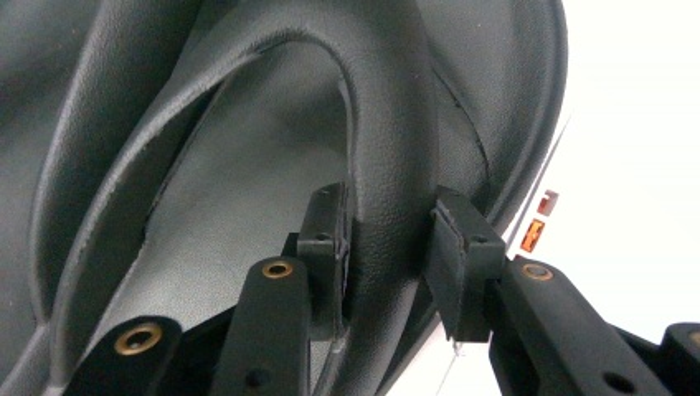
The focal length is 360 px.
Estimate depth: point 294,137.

Looking through the camera, point 294,137 is about 11.7 centimetres away.

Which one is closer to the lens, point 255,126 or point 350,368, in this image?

Depth-wise, of point 255,126 and point 350,368, the nearer is point 350,368.

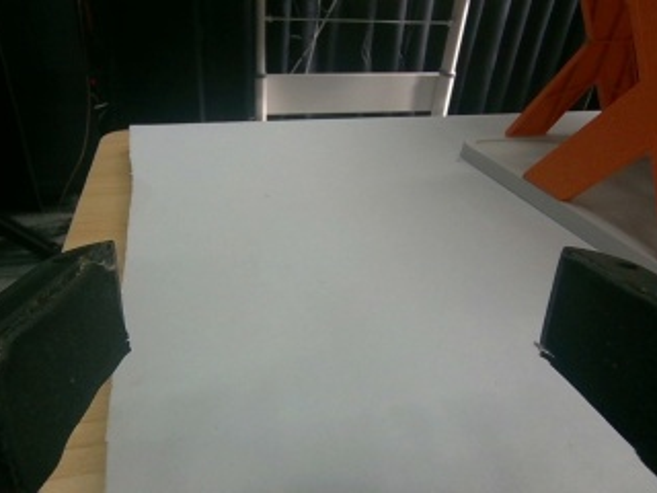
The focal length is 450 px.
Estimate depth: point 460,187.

Looking through the camera, point 460,187 is about 32.3 centimetres away.

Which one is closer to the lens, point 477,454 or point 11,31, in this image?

Depth-wise, of point 477,454 and point 11,31, the nearer is point 477,454.

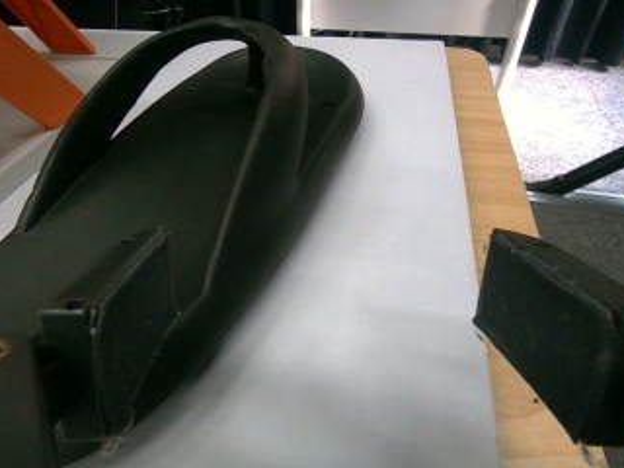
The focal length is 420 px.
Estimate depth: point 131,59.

Looking through the camera, point 131,59 is about 18.8 centimetres away.

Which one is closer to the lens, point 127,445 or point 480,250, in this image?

Depth-wise, of point 127,445 and point 480,250, the nearer is point 127,445.

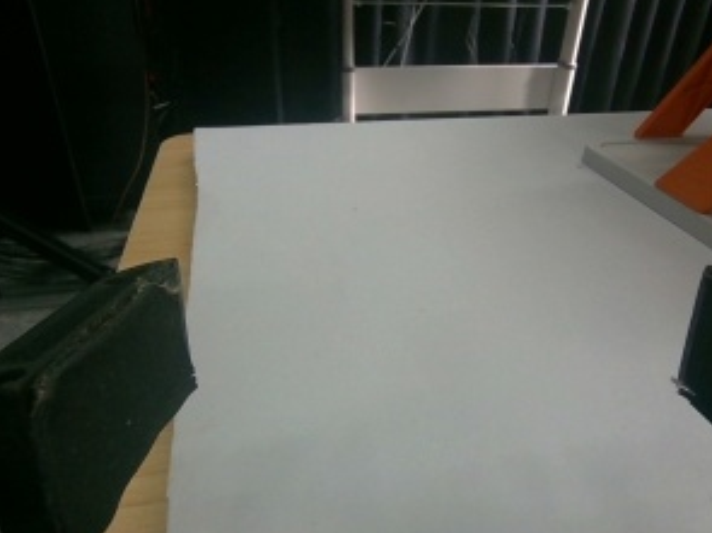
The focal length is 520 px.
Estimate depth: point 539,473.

Looking through the camera, point 539,473 is about 14.9 centimetres away.

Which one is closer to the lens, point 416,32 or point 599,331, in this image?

Depth-wise, of point 416,32 and point 599,331, the nearer is point 599,331.

